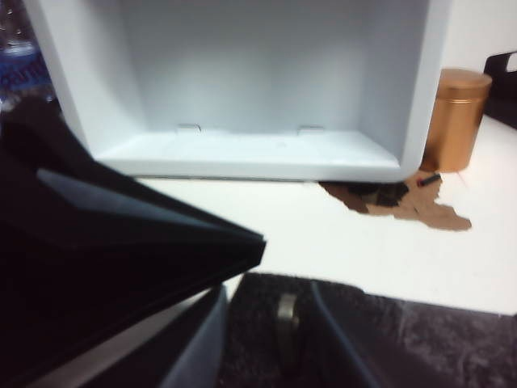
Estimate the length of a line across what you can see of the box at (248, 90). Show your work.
Real span ≈ 24.0 cm
Opposite edges: (56, 90), (435, 90)
Span in the image = 435 - 56 = 379 px
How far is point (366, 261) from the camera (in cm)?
21.9
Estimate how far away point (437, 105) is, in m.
0.25
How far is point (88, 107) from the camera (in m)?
0.27
